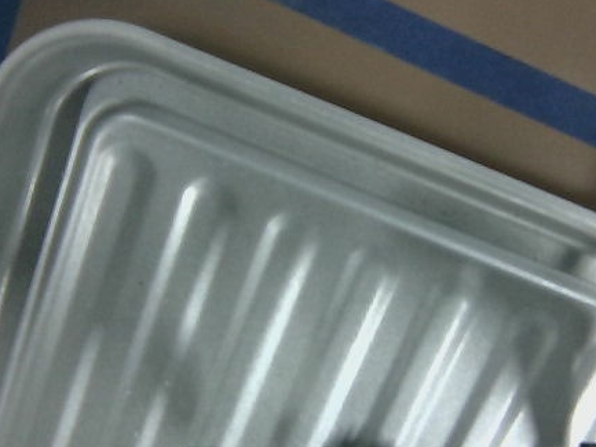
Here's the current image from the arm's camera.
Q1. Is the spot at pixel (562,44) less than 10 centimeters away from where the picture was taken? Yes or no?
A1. no

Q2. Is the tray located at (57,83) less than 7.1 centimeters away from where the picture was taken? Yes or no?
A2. no

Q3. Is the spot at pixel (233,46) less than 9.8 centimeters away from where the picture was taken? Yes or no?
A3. no

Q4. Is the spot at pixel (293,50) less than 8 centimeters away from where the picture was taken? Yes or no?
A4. no

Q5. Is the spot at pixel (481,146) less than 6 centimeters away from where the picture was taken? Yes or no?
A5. no

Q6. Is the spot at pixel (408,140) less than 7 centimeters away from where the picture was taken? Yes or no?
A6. no

